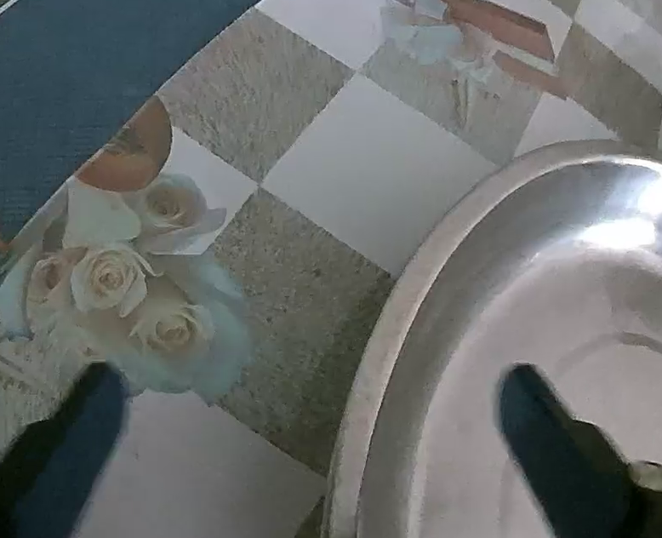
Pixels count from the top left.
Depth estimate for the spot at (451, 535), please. 5.3 inches
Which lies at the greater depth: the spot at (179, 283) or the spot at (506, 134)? The spot at (506, 134)
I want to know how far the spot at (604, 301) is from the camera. 6.8 inches
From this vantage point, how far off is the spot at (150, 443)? 5.0 inches
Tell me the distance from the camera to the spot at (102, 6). 6.7 inches
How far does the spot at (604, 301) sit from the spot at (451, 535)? 3.9 inches
